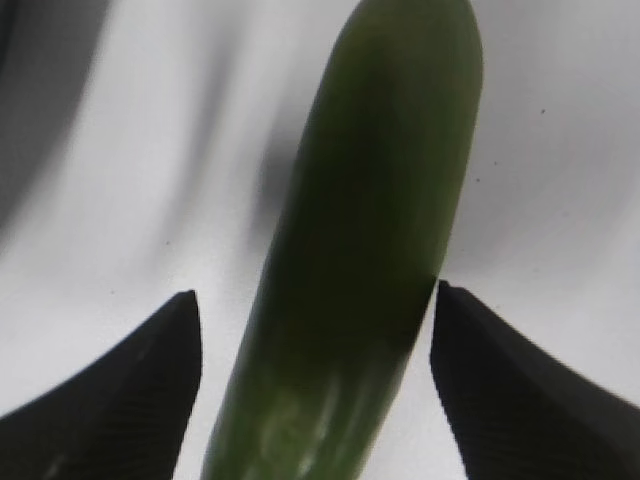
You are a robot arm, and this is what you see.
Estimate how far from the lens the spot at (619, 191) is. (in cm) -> The depth is 14.1 centimetres.
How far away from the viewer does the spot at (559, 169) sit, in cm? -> The spot at (559, 169) sits about 14.3 centimetres away.
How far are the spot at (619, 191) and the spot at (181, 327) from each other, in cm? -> ~12.5 centimetres
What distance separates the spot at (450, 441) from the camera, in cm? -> I'd say 16.2 centimetres.
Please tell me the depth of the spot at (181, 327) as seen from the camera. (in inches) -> It's about 4.0 inches away.
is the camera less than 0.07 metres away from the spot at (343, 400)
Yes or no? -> No
